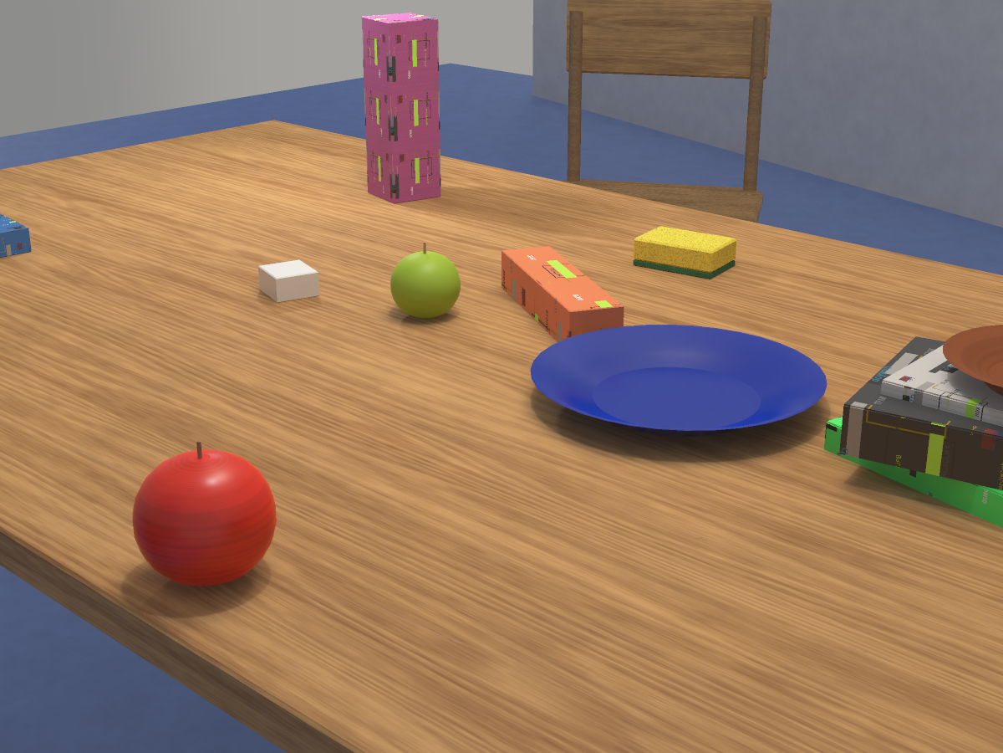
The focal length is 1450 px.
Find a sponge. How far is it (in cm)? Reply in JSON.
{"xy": [684, 252], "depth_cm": 139.0}
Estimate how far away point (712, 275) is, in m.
1.385
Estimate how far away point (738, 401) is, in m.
1.086
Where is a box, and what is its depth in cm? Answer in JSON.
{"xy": [557, 293], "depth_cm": 122.5}
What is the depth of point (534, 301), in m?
1.268
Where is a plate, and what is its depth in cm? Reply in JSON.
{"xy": [678, 378], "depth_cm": 113.0}
